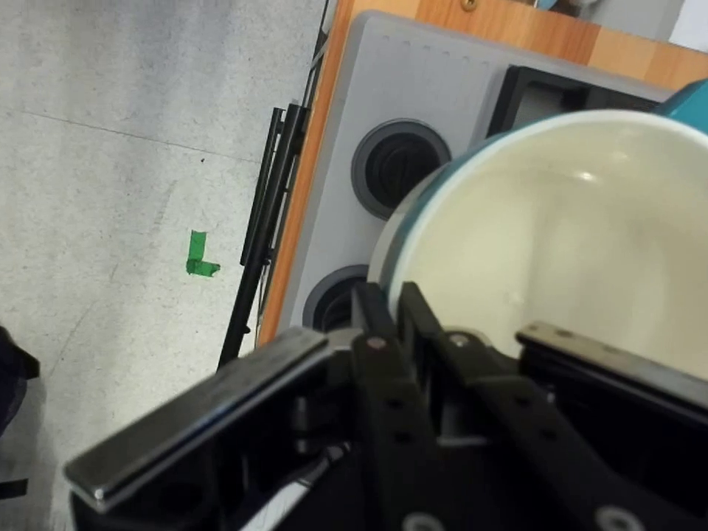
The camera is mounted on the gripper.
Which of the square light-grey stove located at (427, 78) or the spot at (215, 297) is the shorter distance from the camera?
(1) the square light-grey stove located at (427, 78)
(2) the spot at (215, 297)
1
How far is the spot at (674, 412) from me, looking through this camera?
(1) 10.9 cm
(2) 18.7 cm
1
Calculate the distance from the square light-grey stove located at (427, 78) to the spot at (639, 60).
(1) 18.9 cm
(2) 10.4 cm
2
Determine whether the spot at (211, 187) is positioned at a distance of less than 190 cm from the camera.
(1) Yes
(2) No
1
